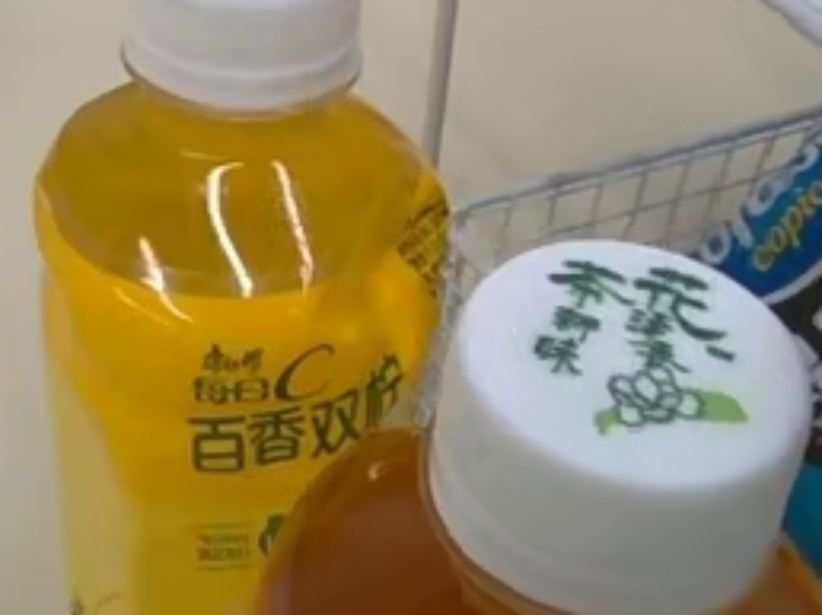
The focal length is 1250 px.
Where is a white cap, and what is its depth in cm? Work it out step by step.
Location: (622, 412)
Edges: (566, 609), (668, 253)
Apparent span = sqrt((668 - 566)**2 + (609 - 253)**2) = 370 px
Physical span ~ 3.1 cm
Distance from the camera = focal length * physical span / apparent span = 1250 * 3.1 / 370 = 10.5 cm
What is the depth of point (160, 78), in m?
0.155
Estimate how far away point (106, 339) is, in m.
0.164
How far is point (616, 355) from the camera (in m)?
0.100
